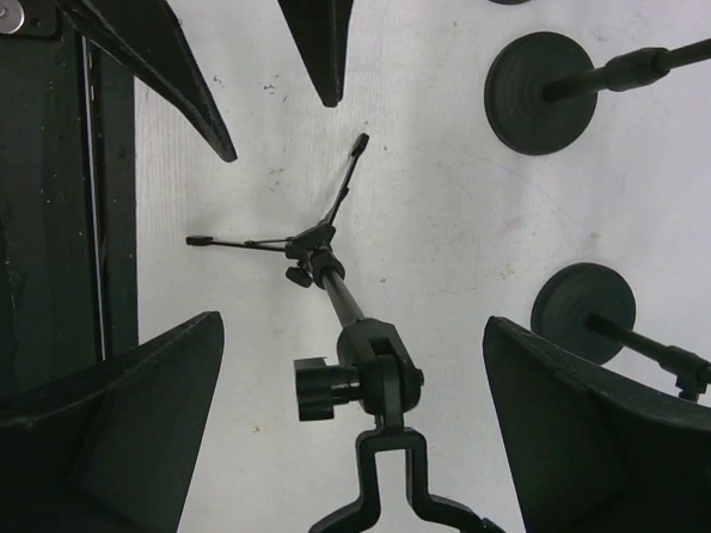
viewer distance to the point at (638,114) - 18 inches
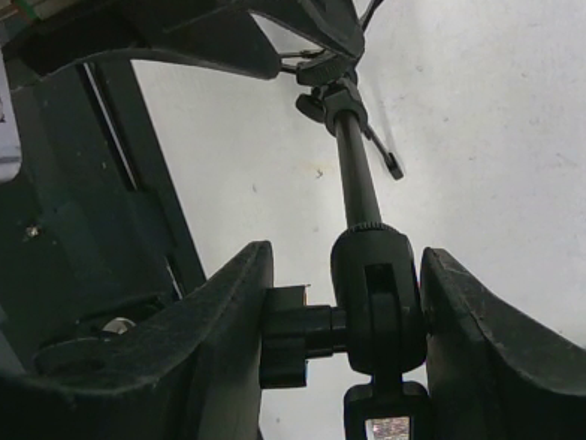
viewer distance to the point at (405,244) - 6 inches
